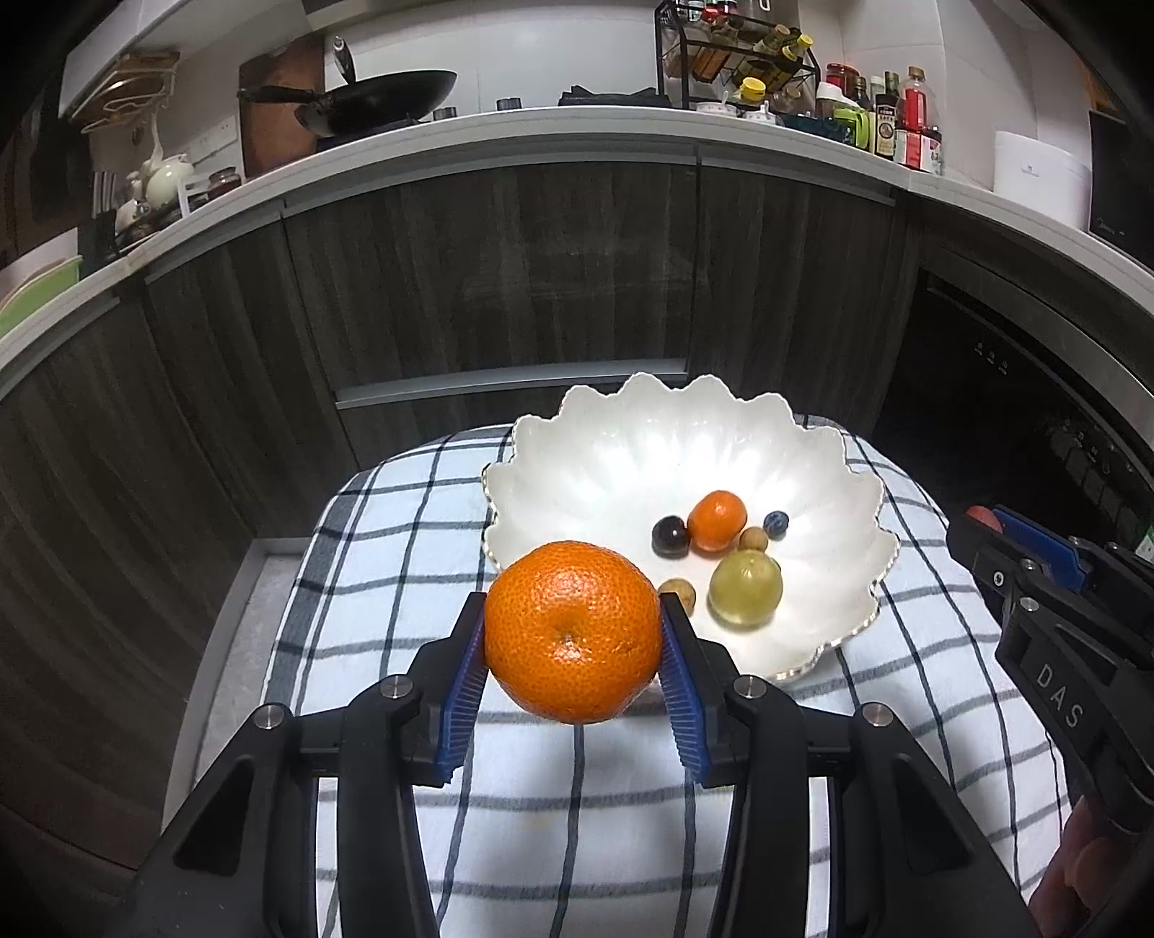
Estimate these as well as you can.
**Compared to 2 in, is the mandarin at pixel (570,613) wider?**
no

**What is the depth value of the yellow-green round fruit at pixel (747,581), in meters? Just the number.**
0.243

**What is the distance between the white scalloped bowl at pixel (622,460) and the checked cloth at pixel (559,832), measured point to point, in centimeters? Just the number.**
28.6

